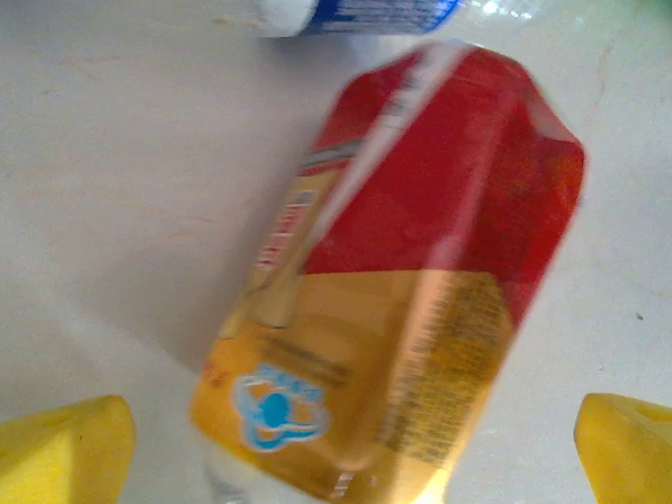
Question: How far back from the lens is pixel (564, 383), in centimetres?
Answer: approx. 16.7 cm

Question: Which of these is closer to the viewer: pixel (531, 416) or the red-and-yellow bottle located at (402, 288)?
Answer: the red-and-yellow bottle located at (402, 288)

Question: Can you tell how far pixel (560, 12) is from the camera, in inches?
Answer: approx. 7.2 in

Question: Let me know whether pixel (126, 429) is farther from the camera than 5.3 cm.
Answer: yes

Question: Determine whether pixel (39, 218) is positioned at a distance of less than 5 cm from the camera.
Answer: no

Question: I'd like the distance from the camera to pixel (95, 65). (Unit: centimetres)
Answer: approx. 11.3 cm

